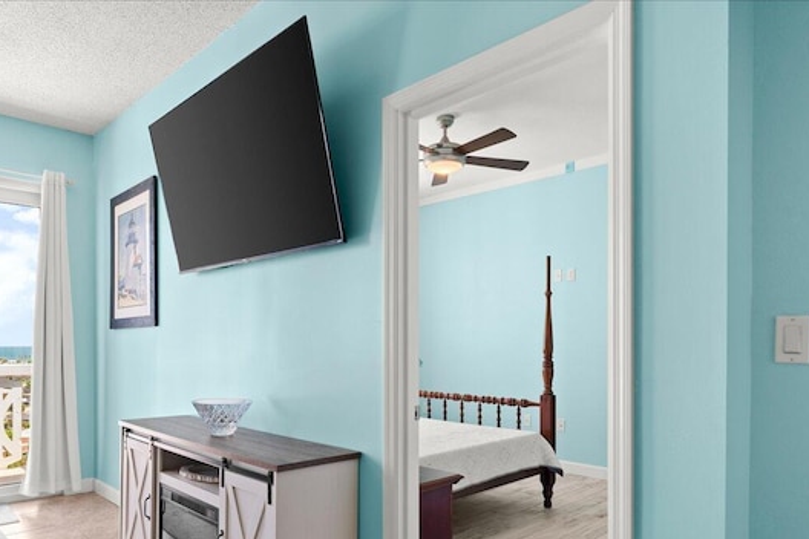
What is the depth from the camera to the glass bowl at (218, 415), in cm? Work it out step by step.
Opposite edges: (191, 403), (251, 403)
Actual size across the line of sight ≈ 26.1 cm
Size in the image = 251 - 191 = 60 px
Focal length ≈ 590 px
Distance from the camera = focal length × actual size / size in the image = 590 × 26.1 / 60 = 256.6 cm
